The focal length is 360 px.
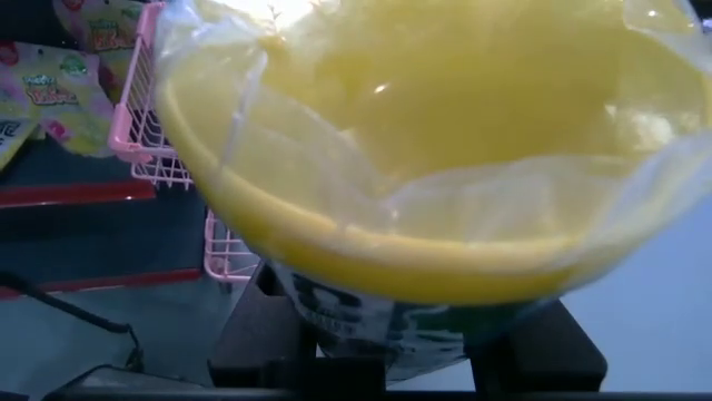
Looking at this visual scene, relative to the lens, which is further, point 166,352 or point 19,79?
point 166,352

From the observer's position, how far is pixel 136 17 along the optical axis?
647 millimetres

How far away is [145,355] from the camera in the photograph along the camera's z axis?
992 millimetres

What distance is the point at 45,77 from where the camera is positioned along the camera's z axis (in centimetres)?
57.6

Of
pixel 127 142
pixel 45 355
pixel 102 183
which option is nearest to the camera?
pixel 127 142

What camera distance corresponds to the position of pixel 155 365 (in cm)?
98.8

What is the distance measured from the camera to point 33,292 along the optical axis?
975 mm

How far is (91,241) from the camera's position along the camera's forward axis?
1015mm

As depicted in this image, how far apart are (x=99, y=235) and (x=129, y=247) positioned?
9.2 centimetres

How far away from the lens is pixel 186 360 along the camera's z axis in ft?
3.29

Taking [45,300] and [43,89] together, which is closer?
[43,89]

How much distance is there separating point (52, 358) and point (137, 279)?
0.27 meters

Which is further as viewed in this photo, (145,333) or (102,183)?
(145,333)

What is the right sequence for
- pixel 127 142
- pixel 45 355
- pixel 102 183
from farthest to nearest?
pixel 45 355, pixel 102 183, pixel 127 142

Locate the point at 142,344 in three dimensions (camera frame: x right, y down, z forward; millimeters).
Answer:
(-580, 394, 1002)

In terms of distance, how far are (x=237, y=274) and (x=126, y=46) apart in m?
0.62

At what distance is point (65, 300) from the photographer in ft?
3.32

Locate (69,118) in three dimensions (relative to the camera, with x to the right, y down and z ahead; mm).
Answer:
(-491, -144, 628)

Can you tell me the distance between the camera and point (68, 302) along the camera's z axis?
101.2 centimetres

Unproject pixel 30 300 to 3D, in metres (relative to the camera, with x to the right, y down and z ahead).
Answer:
(-0.883, 0.269, 0.997)

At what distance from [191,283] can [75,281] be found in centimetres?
29.0

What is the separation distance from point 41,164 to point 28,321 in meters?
0.57

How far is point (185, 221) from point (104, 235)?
8.53 inches
